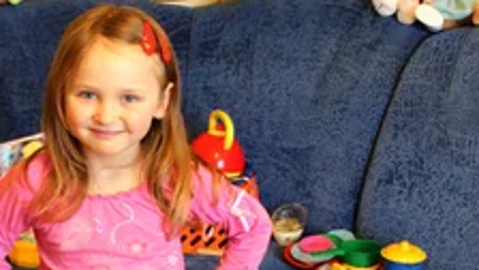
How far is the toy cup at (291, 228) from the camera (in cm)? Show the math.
Endpoints: (288, 203), (288, 247)
Physical size: about 10.1 cm
Apparent size = 247 - 203 = 44 px
Focal length: about 1110 px
Distance = focal length * physical size / apparent size = 1110 * 10.1 / 44 = 254.8 cm
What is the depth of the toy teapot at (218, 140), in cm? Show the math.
Endpoints: (192, 139), (244, 173)
Physical size: about 14.2 cm
Apparent size = sqrt((244 - 192)^2 + (173 - 139)^2) = 62 px
Distance = focal length * physical size / apparent size = 1110 * 14.2 / 62 = 254.2 cm
